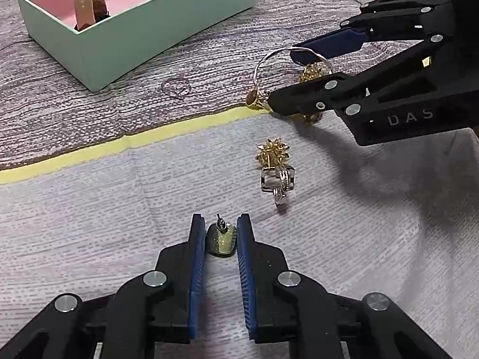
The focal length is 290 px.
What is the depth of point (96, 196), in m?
0.135
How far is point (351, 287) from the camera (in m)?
0.108
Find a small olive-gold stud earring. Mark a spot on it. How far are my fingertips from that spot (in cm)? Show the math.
Where the fingertips would meet: pixel (218, 223), depth: about 13.1 cm
Small olive-gold stud earring: pixel (221, 242), depth: about 12.2 cm
Forward = object depth - fingertip depth = 12.2 - 13.1 = -0.9 cm
Right of the fingertips: about 0.1 cm
Down from the fingertips: about 0.6 cm
Distance = sqrt(forward^2 + right^2 + down^2) = sqrt((-0.9)^2 + 0.1^2 + 0.6^2) = 1.1 cm
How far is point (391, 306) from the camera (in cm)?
6.1
